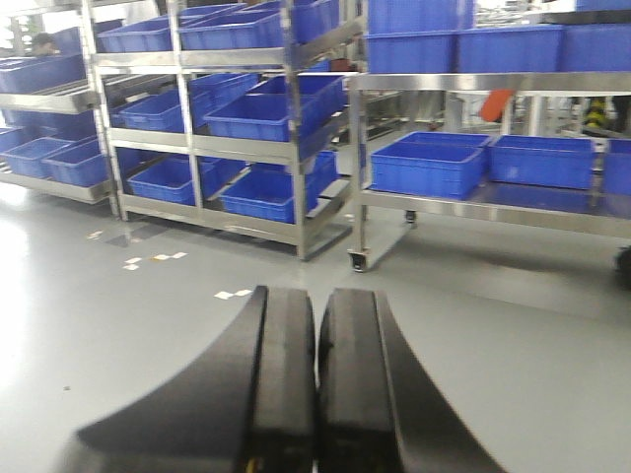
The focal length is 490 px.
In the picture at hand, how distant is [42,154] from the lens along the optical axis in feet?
10.61

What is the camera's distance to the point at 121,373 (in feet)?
5.06

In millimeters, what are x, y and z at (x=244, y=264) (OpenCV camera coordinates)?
(-272, 226, 2250)

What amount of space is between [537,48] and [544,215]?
0.58 meters

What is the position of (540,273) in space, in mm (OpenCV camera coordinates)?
(1008, 244, 2068)

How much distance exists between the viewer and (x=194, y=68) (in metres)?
2.26

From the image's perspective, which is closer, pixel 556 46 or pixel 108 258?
pixel 556 46

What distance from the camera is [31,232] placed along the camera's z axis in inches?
108.25

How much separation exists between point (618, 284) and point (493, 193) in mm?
616

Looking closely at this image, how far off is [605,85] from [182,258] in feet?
6.01

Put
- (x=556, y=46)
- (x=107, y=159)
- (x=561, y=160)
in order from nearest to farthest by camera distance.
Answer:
1. (x=556, y=46)
2. (x=561, y=160)
3. (x=107, y=159)

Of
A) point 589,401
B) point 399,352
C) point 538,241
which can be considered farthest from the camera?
point 538,241

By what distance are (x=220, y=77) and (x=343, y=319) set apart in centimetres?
287.7

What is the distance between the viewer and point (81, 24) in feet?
8.27

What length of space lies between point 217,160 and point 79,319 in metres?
1.16

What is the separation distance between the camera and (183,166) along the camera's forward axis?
2.84 metres

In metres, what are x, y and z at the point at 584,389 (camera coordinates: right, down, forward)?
(0.806, 0.498, 1.400)

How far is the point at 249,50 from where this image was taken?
2.08m

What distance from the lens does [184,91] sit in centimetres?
232.4

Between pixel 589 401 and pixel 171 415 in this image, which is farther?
pixel 589 401

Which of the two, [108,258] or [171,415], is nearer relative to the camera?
[171,415]

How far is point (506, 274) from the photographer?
2.07 metres

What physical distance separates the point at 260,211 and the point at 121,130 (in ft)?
3.06
